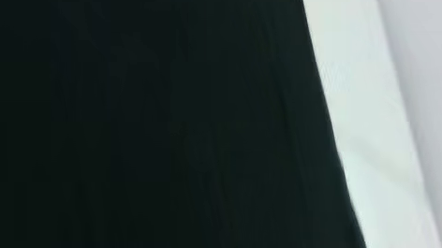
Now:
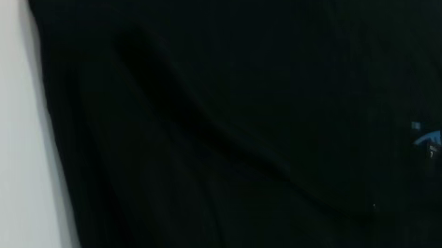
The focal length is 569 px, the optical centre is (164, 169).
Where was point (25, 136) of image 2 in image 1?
out of view
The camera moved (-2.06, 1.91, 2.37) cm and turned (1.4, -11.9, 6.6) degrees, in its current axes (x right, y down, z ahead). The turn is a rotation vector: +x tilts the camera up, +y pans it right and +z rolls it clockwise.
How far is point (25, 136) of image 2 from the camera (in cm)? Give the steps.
Match in image 1: out of view, so can't triangulate
Depth ≈ 22.3 cm
